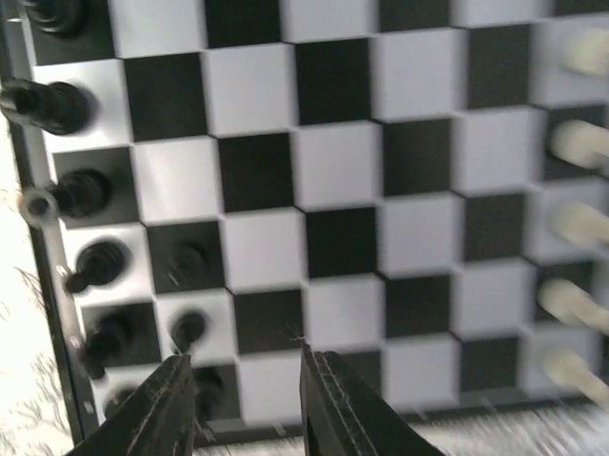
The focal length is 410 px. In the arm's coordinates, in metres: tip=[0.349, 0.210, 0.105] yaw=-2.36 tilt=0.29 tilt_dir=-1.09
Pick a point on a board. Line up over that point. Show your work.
Board: at (318, 133)
Where the gripper would land: (243, 283)
Error right in the image ~ 0.031 m
Error up in the image ~ 0.061 m
Image right, in the arm's axes = (cos(yaw), sin(yaw)) = (cos(-2.36), sin(-2.36)) = (-0.710, -0.704)
Image up, in the arm's axes = (-sin(yaw), cos(yaw)) = (0.704, -0.710)
Move = error right * image right + error up * image up = 0.031 * (-0.710, -0.704) + 0.061 * (0.704, -0.710) = (0.021, -0.065) m
Goal = tip + move = (0.349, 0.210) + (0.021, -0.065) = (0.370, 0.145) m
Length of the move = sqrt(0.021**2 + (-0.065)**2) = 0.068 m
Lined up already (within 0.02 m)? 0.068 >= 0.02, so no
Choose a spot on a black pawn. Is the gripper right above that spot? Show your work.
Black pawn: at (49, 106)
Where the gripper would land: (243, 283)
Error right in the image ~ -0.063 m
Error up in the image ~ 0.070 m
Image right, in the arm's axes = (cos(yaw), sin(yaw)) = (cos(-2.36), sin(-2.36)) = (-0.710, -0.704)
Image up, in the arm's axes = (-sin(yaw), cos(yaw)) = (0.704, -0.710)
Move = error right * image right + error up * image up = -0.063 * (-0.710, -0.704) + 0.070 * (0.704, -0.710) = (0.094, -0.005) m
Goal = tip + move = (0.349, 0.210) + (0.094, -0.005) = (0.443, 0.205) m
Length of the move = sqrt(0.094**2 + (-0.005)**2) = 0.094 m
Lined up (within 0.02 m)? 0.094 >= 0.02, so no
